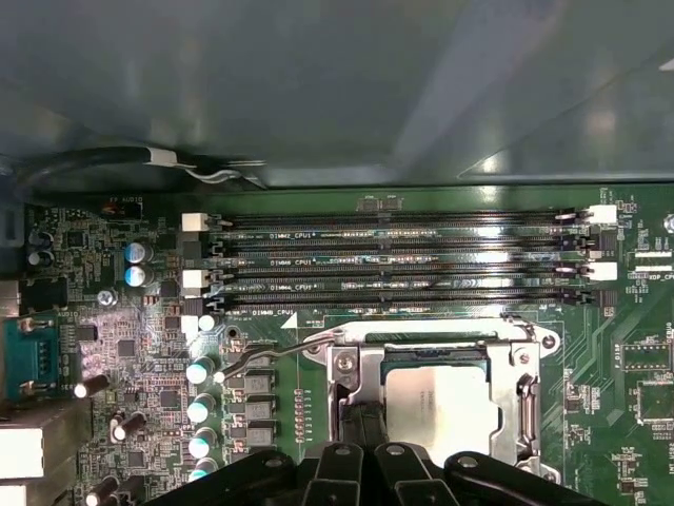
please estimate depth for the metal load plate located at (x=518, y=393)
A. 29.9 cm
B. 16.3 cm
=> B. 16.3 cm
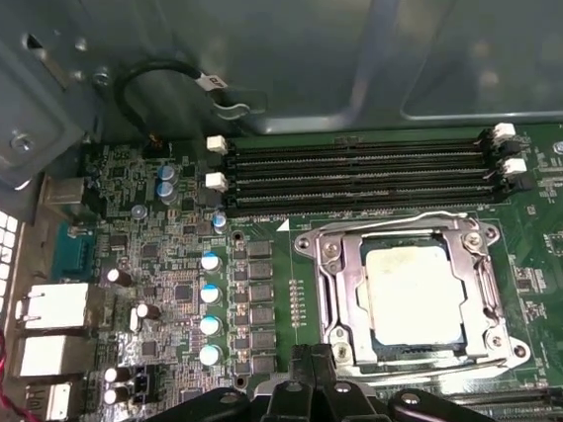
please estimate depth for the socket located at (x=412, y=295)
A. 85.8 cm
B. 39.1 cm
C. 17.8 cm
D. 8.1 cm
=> C. 17.8 cm
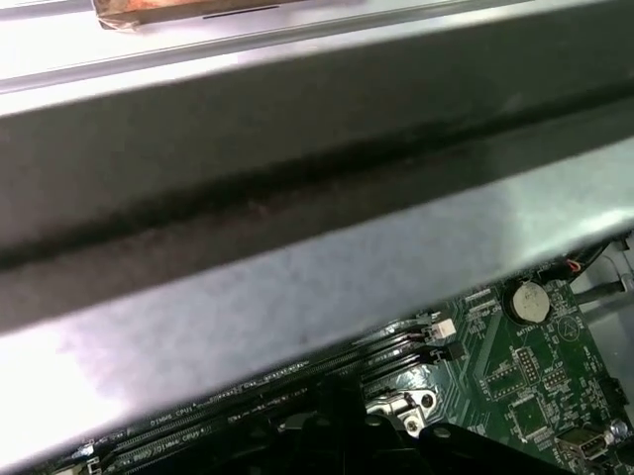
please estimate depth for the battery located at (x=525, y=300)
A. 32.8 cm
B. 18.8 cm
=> B. 18.8 cm
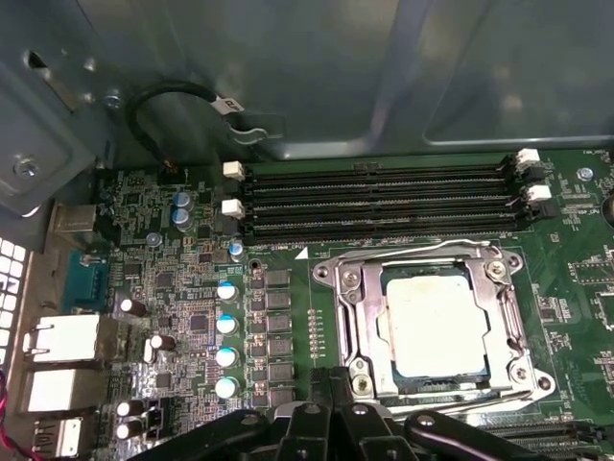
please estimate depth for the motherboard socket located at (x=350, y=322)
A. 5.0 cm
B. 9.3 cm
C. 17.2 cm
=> C. 17.2 cm
